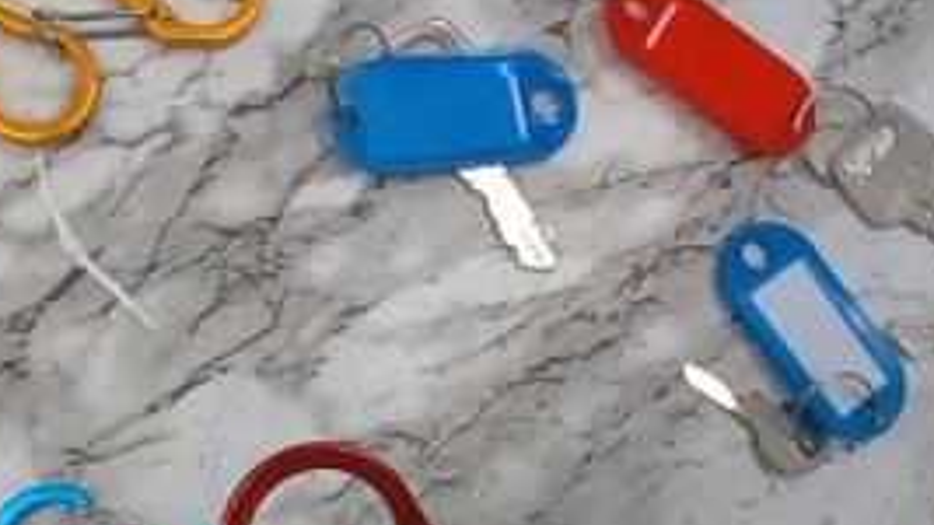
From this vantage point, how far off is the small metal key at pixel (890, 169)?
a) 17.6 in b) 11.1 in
b
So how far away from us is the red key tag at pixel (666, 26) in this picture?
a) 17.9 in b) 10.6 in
b
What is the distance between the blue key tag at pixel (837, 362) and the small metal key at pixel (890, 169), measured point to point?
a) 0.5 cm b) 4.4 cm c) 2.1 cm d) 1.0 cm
b
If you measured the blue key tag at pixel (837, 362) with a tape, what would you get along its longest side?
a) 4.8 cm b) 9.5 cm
a
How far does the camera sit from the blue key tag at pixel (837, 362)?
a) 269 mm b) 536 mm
a
